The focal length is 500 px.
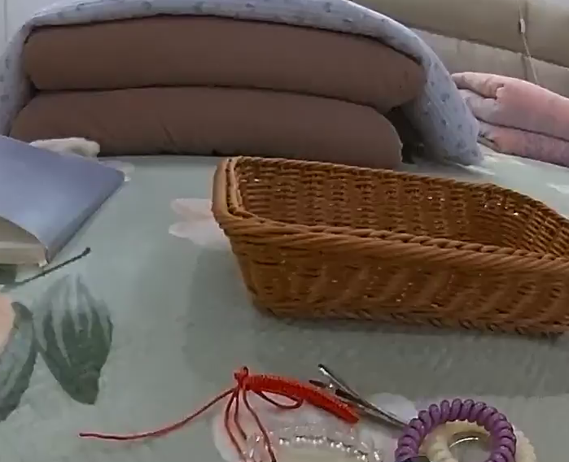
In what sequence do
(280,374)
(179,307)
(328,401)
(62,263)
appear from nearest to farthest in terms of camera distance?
(328,401), (280,374), (179,307), (62,263)

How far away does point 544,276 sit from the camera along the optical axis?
27.4 cm

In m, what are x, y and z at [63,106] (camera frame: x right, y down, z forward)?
(-0.324, -0.199, 0.696)

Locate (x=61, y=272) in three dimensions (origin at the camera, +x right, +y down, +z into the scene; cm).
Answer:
(-15.5, 2.6, 32.7)

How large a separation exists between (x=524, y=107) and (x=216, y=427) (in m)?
1.387

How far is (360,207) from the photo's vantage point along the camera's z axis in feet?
1.395

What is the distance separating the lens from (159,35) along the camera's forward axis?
0.692m

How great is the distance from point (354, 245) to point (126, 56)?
57.5 centimetres

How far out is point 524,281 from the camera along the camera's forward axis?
279 millimetres

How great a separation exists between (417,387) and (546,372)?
97 millimetres

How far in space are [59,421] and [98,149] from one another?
0.530 m

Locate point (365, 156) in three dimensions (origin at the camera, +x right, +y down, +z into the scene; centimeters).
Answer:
(12.7, -11.7, 77.7)

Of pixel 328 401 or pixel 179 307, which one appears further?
pixel 179 307

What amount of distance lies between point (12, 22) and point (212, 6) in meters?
1.570

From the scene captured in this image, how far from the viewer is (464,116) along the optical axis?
846 mm

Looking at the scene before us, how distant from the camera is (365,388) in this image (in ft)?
0.791

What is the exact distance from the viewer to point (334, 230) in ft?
0.835

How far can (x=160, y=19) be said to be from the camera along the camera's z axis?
2.282ft

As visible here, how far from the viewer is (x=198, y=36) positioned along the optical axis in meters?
0.705

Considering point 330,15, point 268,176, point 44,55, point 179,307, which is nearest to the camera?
point 179,307

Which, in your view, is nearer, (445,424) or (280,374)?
(445,424)

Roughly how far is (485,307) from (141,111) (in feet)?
1.889
